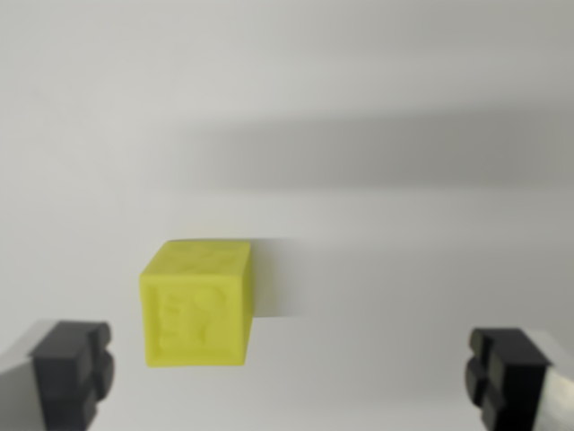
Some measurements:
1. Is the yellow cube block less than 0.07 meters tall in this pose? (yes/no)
yes
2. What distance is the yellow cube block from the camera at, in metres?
0.24 meters
